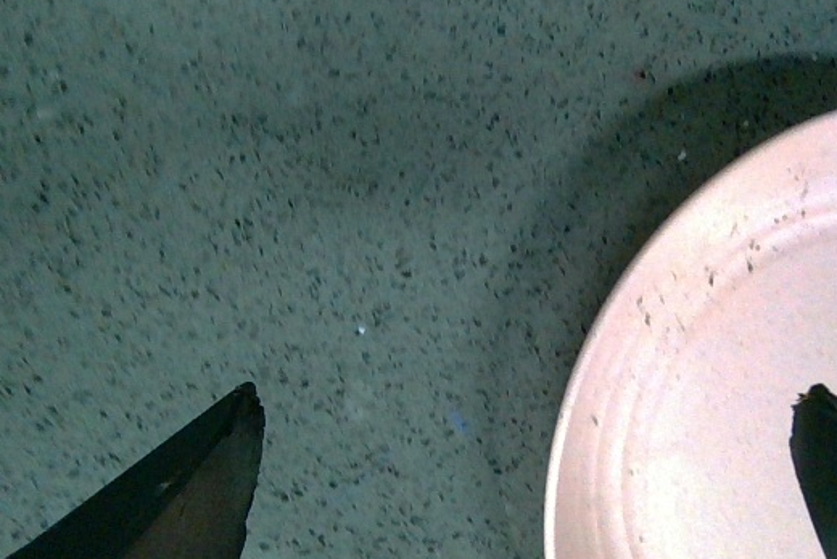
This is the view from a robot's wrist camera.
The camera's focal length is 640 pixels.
1. Would lining up on the pink speckled round plate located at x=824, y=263 mean heading right?
A: No
B: Yes
B
2. The pink speckled round plate — how far ahead of the fingertips along the approach axis?
A: 0.097 metres
B: 0.048 metres
C: 0.024 metres
A
